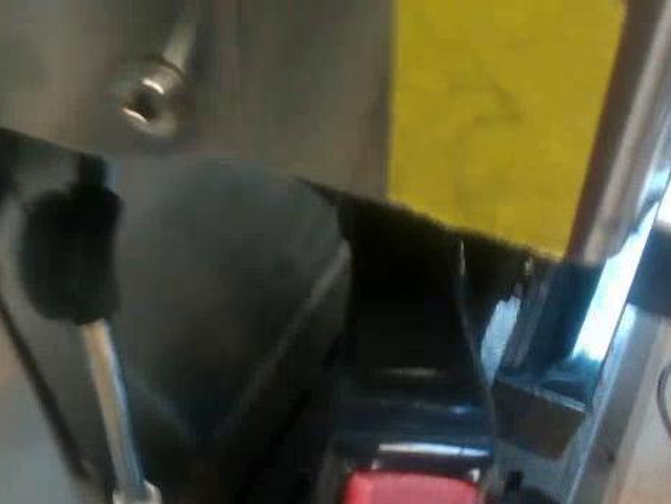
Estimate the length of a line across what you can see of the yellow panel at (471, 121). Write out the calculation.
Physical span ≈ 2.5 cm
Endpoints: (392, 118), (595, 127)
Apparent span = sqrt((595 - 392)^2 + (127 - 118)^2) = 203 px
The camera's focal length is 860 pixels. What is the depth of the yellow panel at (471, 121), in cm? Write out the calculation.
Depth = focal length * physical span / apparent span = 860 * 2.5 / 203 = 10.6 cm
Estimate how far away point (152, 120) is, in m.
0.133
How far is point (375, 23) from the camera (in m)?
0.106
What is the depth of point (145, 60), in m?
0.126
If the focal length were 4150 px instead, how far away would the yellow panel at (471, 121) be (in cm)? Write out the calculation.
Depth = focal length * physical span / apparent span = 4150 * 2.5 / 203 = 51.1 cm
